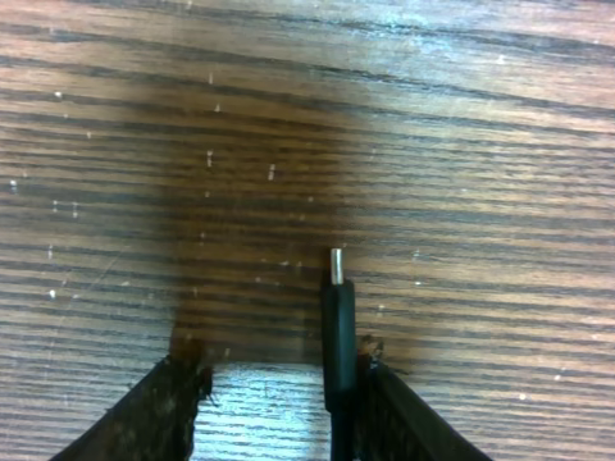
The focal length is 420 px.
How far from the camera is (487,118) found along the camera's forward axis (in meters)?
0.086

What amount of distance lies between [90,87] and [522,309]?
0.105 m

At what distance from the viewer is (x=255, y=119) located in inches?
3.28

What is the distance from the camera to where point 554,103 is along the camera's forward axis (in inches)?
3.38

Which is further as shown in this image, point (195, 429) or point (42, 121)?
point (195, 429)

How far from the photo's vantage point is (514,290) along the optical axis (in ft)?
0.316

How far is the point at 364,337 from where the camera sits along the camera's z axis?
9.8 centimetres

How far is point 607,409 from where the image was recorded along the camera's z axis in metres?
0.106

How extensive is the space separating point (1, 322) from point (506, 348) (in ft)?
0.389

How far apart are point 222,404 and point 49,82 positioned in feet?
0.267

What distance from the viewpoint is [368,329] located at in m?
0.097

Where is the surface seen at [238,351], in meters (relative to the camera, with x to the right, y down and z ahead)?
(-0.016, 0.028, 0.097)

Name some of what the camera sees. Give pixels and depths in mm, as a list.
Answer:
- table [4,128]: 81 mm

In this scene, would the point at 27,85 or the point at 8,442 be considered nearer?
the point at 27,85

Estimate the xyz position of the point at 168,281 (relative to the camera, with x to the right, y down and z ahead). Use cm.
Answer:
(-3.1, 1.1, 9.2)

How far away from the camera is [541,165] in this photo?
0.089m

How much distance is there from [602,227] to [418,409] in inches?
2.35

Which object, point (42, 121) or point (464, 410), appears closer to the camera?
point (42, 121)
